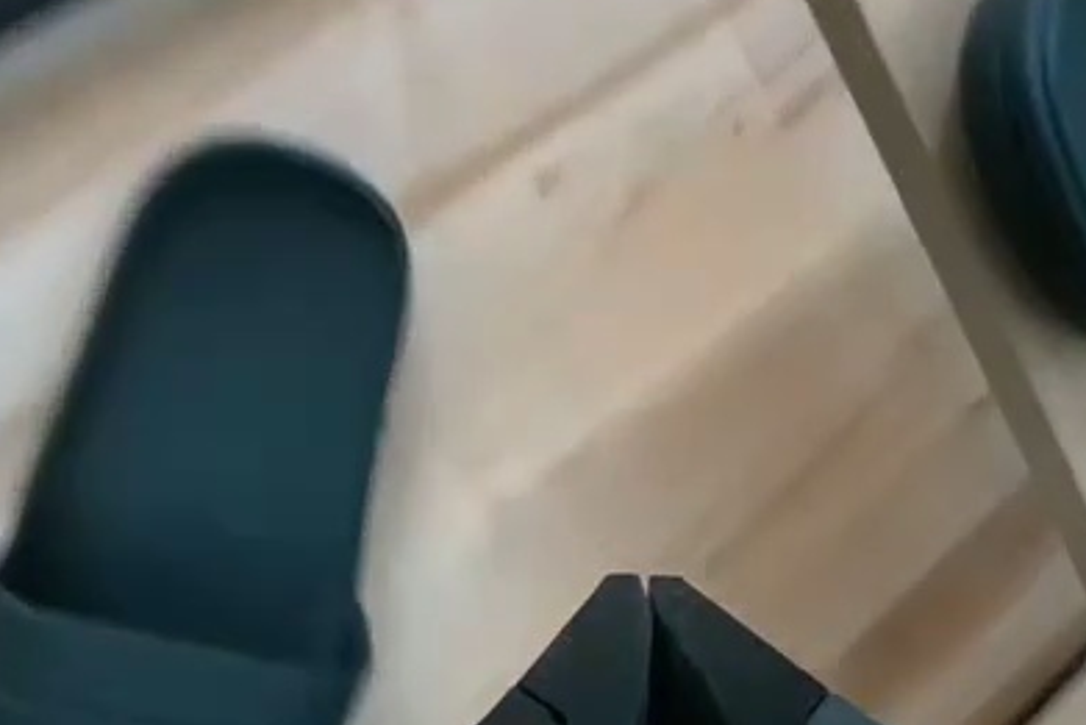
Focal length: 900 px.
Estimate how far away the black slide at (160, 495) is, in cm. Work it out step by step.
Actual span ≈ 8.2 cm
Endpoints: (41, 465), (358, 546)
Apparent span = √((358 - 41)² + (546 - 465)²) = 327 px
Distance from the camera = focal length · actual span / apparent span = 900 · 8.2 / 327 = 22.6 cm
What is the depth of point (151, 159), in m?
0.251
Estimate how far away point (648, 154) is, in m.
0.309
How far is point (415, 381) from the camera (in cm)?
28.6
